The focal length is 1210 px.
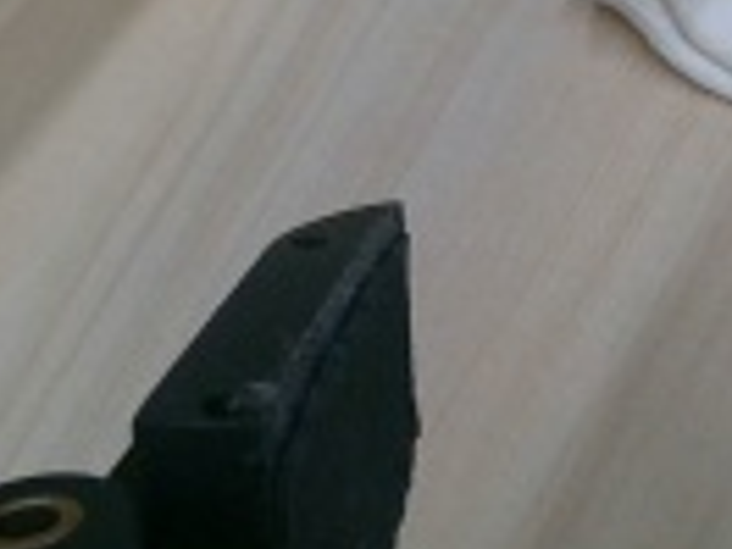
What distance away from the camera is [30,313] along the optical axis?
20.4 centimetres

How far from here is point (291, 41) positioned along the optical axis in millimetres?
214

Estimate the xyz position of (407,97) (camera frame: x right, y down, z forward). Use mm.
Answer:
(8, -30, 207)

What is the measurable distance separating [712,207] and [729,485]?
0.149ft

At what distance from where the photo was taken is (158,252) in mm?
204

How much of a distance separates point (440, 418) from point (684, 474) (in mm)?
38

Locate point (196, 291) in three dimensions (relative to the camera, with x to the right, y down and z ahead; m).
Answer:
(-0.025, 0.002, 0.201)

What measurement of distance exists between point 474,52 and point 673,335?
0.06 m

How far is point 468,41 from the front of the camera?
0.21 m

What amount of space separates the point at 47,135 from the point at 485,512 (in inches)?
3.81

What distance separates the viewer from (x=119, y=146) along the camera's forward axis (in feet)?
0.69

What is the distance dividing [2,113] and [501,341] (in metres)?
0.09

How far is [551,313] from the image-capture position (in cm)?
19.0

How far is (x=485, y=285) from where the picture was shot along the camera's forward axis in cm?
19.3

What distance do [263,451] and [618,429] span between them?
0.391 ft

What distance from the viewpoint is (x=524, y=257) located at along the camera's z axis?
7.64 inches

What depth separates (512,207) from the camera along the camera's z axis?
0.20 meters

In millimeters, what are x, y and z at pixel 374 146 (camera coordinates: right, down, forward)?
(2, -21, 205)
